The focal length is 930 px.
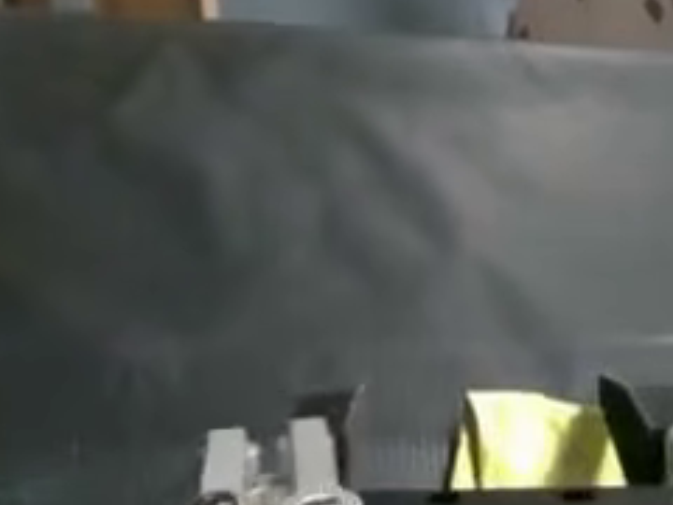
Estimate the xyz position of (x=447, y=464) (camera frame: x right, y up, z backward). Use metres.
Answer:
(0.028, -0.053, -0.233)

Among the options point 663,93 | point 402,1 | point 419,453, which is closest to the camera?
point 419,453

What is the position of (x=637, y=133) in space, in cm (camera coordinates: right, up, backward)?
(11.3, 4.4, -33.1)

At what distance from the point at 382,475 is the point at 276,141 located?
136 millimetres

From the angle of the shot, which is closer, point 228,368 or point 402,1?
point 228,368

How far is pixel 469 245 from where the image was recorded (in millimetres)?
288

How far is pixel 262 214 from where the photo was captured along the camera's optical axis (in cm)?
29.8

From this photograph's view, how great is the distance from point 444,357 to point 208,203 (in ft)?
0.312

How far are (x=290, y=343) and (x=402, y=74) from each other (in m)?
0.141

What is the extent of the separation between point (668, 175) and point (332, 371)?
14.6 centimetres

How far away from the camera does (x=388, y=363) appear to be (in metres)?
0.255

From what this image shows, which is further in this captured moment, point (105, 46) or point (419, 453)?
point (105, 46)

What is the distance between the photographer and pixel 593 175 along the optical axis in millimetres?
313

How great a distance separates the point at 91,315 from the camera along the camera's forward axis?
0.877ft

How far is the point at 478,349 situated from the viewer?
257 mm

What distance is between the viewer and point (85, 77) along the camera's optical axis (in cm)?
35.3

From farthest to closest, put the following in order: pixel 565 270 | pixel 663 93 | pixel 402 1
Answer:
pixel 402 1 > pixel 663 93 > pixel 565 270

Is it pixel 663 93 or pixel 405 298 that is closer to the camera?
pixel 405 298

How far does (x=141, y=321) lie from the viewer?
0.266 metres

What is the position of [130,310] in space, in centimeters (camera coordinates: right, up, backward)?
(-5.7, -1.6, -26.9)

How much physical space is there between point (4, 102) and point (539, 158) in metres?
0.191

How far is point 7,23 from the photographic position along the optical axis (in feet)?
1.244

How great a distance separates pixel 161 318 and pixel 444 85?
148mm
